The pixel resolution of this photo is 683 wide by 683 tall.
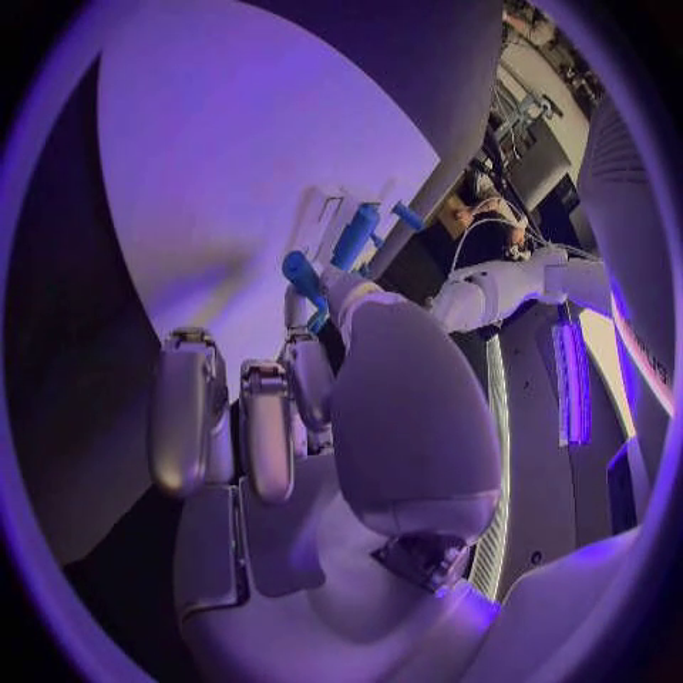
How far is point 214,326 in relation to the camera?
133 mm

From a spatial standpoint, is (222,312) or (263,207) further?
(222,312)

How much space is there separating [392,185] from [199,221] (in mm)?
206

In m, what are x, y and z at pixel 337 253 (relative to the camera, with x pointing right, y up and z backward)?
(0.001, 0.065, -0.171)

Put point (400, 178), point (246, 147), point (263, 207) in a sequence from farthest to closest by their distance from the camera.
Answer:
point (400, 178) → point (263, 207) → point (246, 147)

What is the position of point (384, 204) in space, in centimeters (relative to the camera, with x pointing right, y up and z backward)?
(6.3, 14.2, -22.0)

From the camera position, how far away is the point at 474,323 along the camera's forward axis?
0.338 metres

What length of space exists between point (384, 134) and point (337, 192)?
0.194 feet

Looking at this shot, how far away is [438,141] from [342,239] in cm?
20.8

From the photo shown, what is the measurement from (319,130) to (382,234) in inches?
10.22

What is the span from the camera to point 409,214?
233 mm

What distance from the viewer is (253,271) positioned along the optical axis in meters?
0.130

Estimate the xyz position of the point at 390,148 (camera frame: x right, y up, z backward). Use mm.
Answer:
(49, 139, -135)

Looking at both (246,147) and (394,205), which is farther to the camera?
(394,205)

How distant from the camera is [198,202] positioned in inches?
2.45

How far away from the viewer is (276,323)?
23.8cm

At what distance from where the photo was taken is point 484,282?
328 millimetres

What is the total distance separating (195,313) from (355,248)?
0.134m

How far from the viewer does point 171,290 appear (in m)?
0.079

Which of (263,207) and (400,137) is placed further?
(400,137)

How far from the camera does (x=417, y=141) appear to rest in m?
0.154

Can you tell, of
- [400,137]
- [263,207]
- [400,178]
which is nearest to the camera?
[263,207]

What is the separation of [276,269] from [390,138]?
0.438 ft
